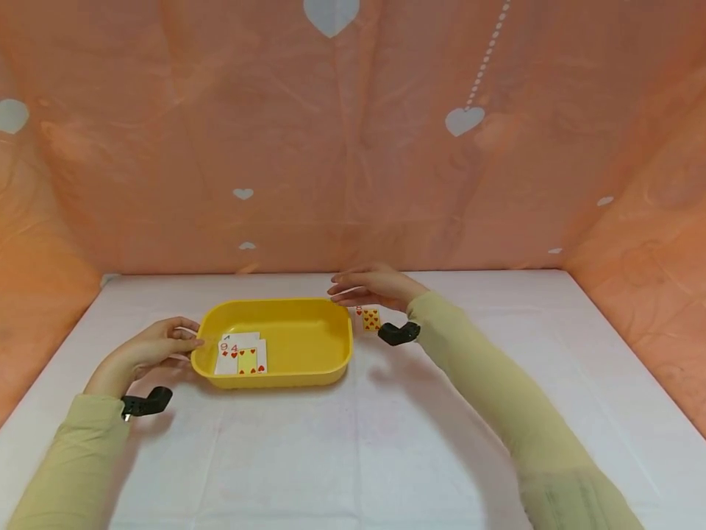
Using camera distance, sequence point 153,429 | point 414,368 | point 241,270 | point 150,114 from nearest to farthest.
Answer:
point 150,114 < point 153,429 < point 414,368 < point 241,270

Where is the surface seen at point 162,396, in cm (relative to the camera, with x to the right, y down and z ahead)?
(-25.1, 19.3, 45.2)

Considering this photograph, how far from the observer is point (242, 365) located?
22.58 inches

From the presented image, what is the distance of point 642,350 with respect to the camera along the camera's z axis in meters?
0.63

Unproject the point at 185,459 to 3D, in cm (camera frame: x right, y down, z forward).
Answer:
(-22.5, 29.1, 46.2)

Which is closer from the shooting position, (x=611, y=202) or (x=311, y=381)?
(x=311, y=381)

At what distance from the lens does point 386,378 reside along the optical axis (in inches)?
22.66

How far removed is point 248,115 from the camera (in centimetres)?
45.2

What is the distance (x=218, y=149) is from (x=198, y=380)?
39.4 cm

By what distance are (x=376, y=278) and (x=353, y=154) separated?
205 millimetres

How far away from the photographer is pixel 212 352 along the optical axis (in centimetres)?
58.3

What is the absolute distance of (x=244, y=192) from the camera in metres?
0.55

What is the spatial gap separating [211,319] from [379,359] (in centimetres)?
29.4

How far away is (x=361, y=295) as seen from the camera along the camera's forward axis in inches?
22.11

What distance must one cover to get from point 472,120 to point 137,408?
2.047 ft

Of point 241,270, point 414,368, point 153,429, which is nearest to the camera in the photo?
point 153,429

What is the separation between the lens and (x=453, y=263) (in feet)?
2.52

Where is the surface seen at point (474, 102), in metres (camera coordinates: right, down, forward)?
(0.169, -0.251, 0.489)

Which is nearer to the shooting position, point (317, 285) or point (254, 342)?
point (254, 342)

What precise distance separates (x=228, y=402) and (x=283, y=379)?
8.9 cm

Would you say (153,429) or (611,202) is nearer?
(153,429)

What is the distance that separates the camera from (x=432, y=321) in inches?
17.64

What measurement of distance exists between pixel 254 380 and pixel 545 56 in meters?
0.63
